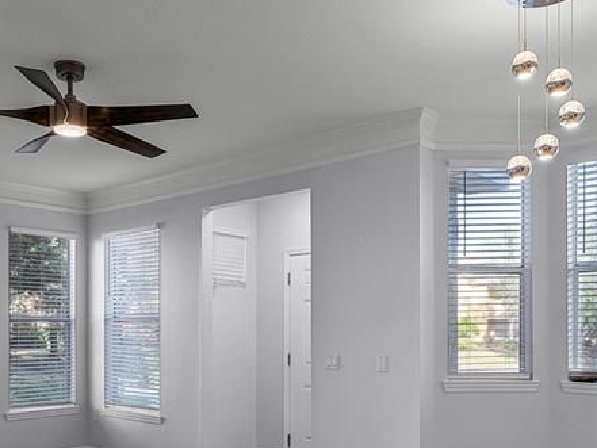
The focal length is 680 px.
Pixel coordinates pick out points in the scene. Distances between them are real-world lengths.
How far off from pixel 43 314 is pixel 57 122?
11.9 feet

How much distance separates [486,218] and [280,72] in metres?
1.85

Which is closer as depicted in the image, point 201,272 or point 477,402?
point 477,402

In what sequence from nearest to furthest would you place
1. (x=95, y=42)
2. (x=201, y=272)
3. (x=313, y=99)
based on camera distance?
(x=95, y=42) → (x=313, y=99) → (x=201, y=272)

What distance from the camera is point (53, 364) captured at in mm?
6646

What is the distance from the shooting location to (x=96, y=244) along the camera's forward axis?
23.0 ft

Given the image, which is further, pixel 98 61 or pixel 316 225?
pixel 316 225

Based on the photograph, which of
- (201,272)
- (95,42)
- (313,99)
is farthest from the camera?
(201,272)

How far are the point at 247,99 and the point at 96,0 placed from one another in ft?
4.72

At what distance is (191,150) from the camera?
18.2ft

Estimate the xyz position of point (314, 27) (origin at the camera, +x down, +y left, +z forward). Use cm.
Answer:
(-91, -6, 341)

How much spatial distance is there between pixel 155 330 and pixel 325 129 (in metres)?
2.70

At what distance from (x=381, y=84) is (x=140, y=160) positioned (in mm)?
2429

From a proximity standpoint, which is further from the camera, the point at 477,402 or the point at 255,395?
the point at 255,395

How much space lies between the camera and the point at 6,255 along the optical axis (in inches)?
250

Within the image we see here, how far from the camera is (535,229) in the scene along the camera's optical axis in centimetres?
480

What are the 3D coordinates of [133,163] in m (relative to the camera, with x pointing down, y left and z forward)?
(-0.50, 1.42, 5.87)

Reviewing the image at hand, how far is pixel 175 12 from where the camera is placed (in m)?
3.20

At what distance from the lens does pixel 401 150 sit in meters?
4.79

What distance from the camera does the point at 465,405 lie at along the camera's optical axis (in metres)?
4.63

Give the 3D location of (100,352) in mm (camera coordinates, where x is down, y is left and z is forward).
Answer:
(1326, 2046, 6813)

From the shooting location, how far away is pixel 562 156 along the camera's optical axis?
15.8 feet

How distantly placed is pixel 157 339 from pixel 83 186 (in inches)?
66.6
